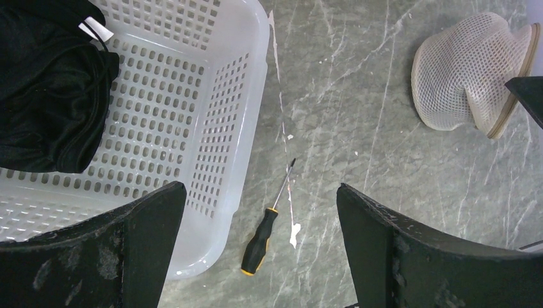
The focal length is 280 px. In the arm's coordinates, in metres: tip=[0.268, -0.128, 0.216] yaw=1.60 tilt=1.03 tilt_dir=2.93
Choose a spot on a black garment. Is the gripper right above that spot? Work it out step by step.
Black garment: pixel (59, 74)
Going straight down, the gripper lands at: (219, 185)
Error right in the picture ≈ -0.144 m
Error up in the picture ≈ 0.101 m
Picture right, in the arm's axes = (cos(yaw), sin(yaw)) = (cos(1.60), sin(1.60)) = (-0.029, 1.000)
Picture up, in the arm's axes = (-sin(yaw), cos(yaw)) = (-1.000, -0.029)
Move = error right * picture right + error up * picture up = -0.144 * (-0.029, 1.000) + 0.101 * (-1.000, -0.029) = (-0.097, -0.147) m
New position = tip + move = (0.268, -0.128) + (-0.097, -0.147) = (0.171, -0.275) m
Distance to move = sqrt((-0.097)^2 + (-0.147)^2) = 0.176 m
Lined up (within 0.02 m)? 0.176 >= 0.02, so no
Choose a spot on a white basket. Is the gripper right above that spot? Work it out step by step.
White basket: pixel (189, 44)
Going straight down, the gripper lands at: (219, 185)
Error right in the picture ≈ -0.027 m
Error up in the picture ≈ 0.160 m
Picture right, in the arm's axes = (cos(yaw), sin(yaw)) = (cos(1.60), sin(1.60)) = (-0.029, 1.000)
Picture up, in the arm's axes = (-sin(yaw), cos(yaw)) = (-1.000, -0.029)
Move = error right * picture right + error up * picture up = -0.027 * (-0.029, 1.000) + 0.160 * (-1.000, -0.029) = (-0.159, -0.032) m
New position = tip + move = (0.268, -0.128) + (-0.159, -0.032) = (0.109, -0.160) m
Distance to move = sqrt((-0.159)^2 + (-0.032)^2) = 0.162 m
Lined up (within 0.02 m)? 0.162 >= 0.02, so no
